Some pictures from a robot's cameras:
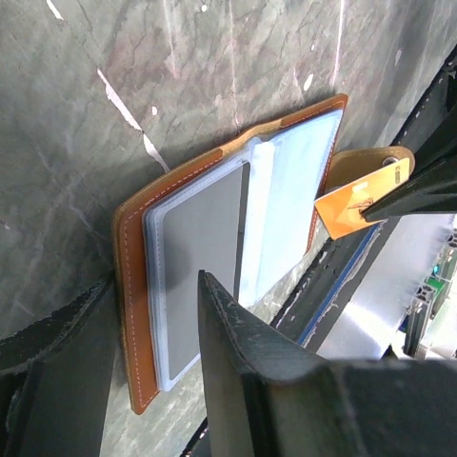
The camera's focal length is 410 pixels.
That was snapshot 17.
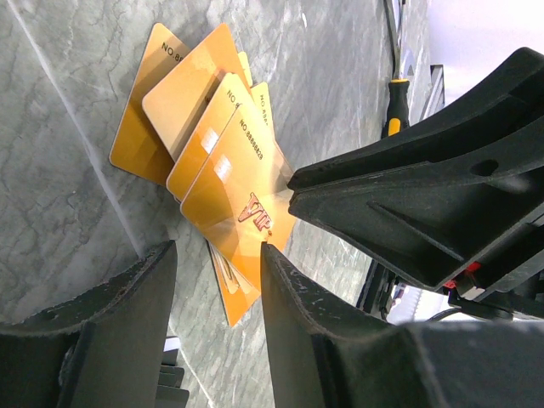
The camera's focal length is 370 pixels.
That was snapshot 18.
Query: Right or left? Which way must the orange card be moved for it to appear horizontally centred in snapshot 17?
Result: Left.
